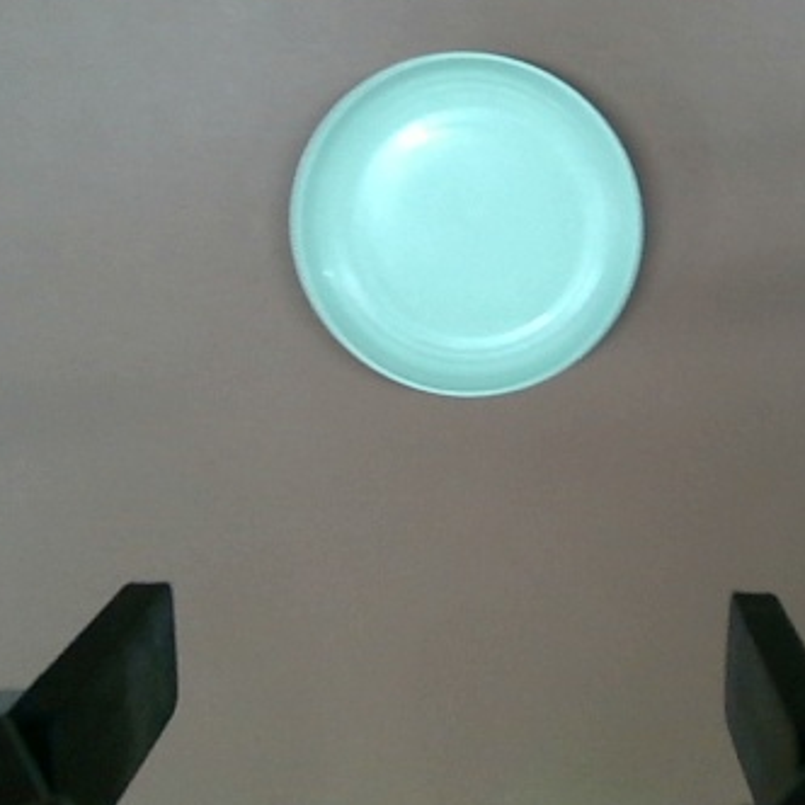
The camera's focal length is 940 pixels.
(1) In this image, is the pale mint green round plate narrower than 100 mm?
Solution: No
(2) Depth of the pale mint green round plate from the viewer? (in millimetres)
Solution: 557 mm
